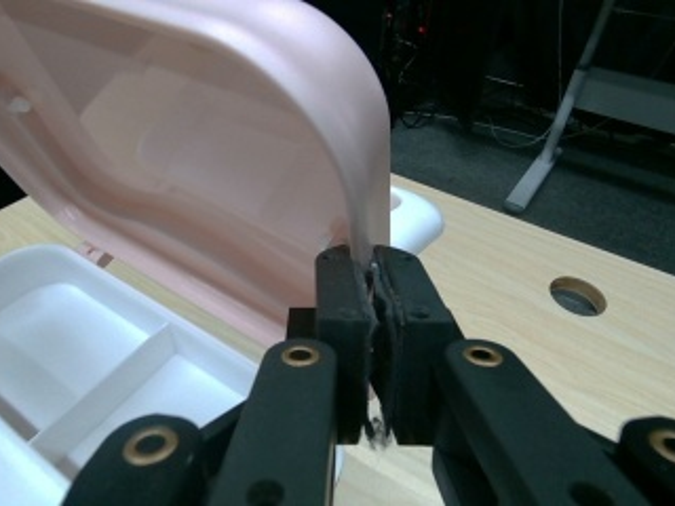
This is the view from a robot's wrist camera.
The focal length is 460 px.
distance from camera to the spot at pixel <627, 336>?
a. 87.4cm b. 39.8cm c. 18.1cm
b
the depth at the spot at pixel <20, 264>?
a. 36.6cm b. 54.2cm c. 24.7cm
c
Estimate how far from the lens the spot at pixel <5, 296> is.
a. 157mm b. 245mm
b
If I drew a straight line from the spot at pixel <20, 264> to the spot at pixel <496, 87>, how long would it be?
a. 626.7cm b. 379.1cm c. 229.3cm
c
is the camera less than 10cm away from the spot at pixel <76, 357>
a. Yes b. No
b
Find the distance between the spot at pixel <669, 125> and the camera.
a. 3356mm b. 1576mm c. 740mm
b
